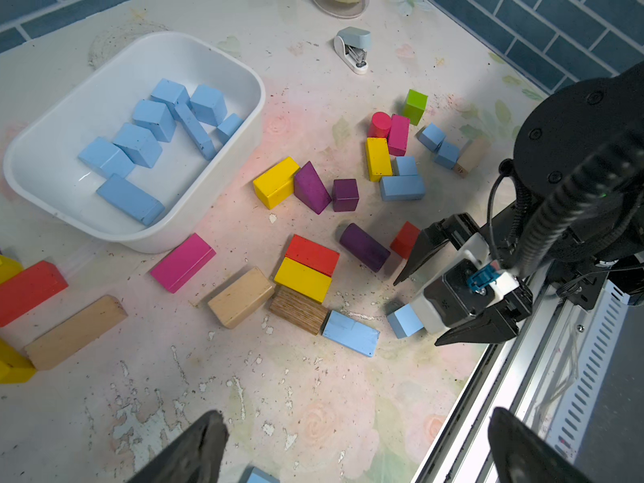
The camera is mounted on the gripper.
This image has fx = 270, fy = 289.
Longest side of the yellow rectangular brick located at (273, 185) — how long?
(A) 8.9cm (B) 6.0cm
(B)
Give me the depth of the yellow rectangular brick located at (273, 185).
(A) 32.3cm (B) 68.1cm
(A)
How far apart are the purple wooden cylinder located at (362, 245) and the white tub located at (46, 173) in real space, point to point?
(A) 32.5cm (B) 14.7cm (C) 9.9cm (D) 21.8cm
(A)
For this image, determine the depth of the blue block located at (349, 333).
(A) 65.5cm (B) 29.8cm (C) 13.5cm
(B)
